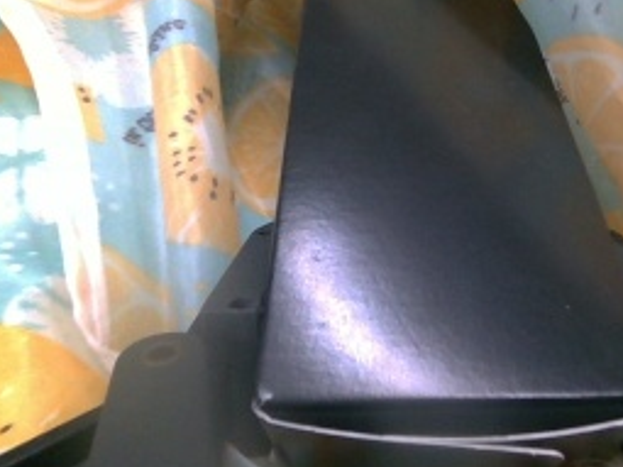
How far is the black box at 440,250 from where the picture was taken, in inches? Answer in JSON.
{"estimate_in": 2.9}
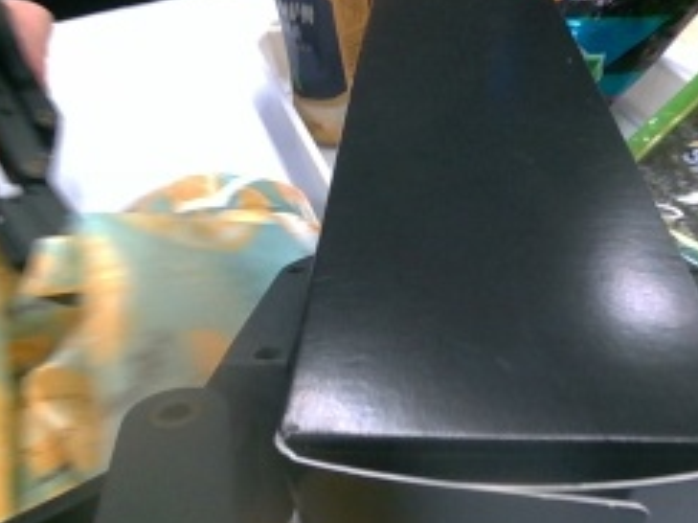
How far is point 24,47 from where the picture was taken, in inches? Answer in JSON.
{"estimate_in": 10.6}
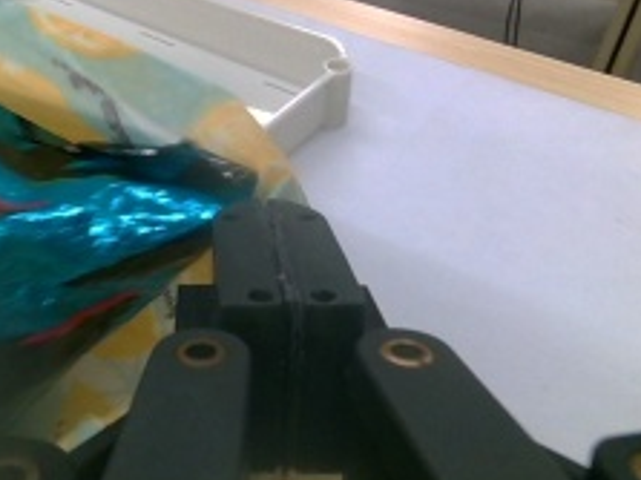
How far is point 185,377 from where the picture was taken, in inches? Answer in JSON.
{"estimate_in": 2.6}
